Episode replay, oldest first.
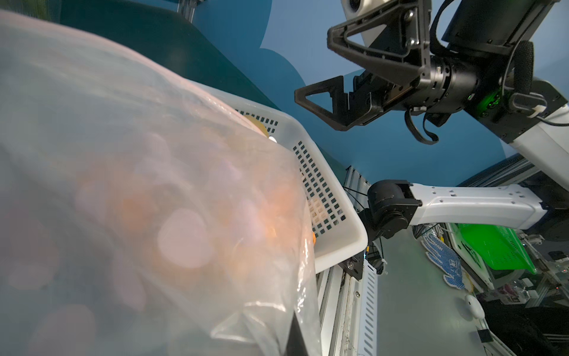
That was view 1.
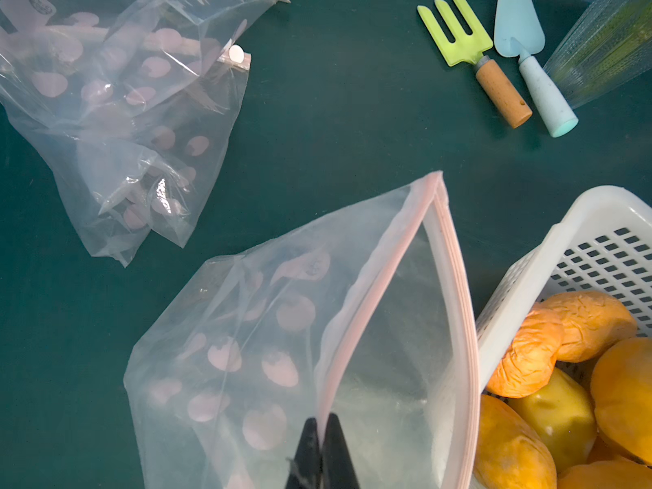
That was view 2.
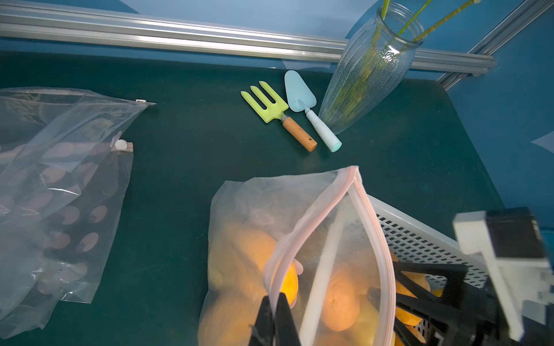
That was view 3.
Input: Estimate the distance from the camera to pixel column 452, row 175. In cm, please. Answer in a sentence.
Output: Measured from the camera, pixel column 452, row 175 is 46.4 centimeters away.
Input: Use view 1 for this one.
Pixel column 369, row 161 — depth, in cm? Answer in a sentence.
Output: The picture puts pixel column 369, row 161 at a depth of 68.2 centimeters.
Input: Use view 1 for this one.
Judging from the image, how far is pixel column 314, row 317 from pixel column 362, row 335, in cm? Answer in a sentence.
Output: From pixel column 314, row 317 to pixel column 362, row 335 it is 32.2 centimeters.
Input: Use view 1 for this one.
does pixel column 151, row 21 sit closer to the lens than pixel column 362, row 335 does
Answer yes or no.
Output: no
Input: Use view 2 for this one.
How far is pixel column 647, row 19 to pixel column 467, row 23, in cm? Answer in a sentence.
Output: The straight-line distance between pixel column 647, row 19 and pixel column 467, row 23 is 16.1 centimeters.
